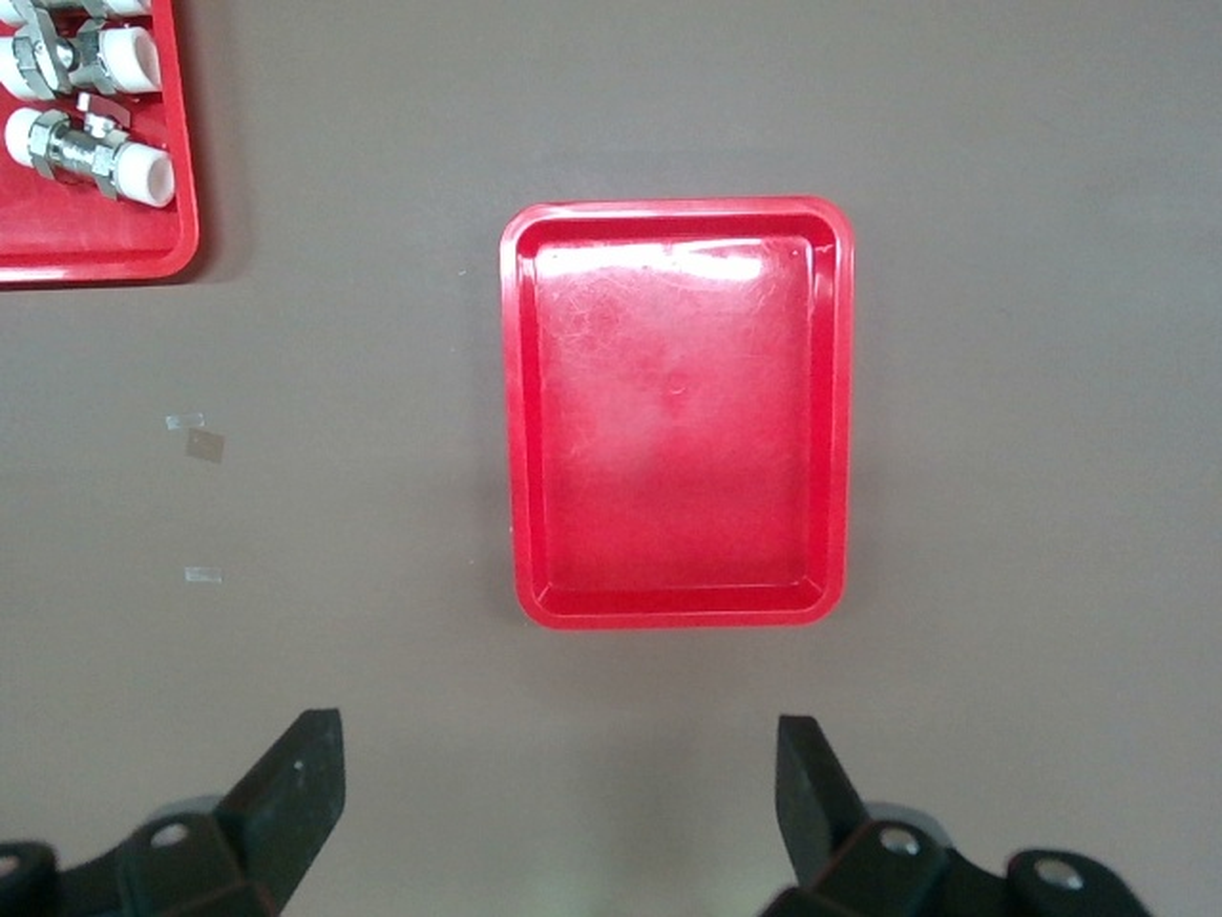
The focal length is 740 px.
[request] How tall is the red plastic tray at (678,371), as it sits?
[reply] 3.2 centimetres.
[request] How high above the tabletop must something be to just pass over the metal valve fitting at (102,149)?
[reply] 5.0 centimetres.
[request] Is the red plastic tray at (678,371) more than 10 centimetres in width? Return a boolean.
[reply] True
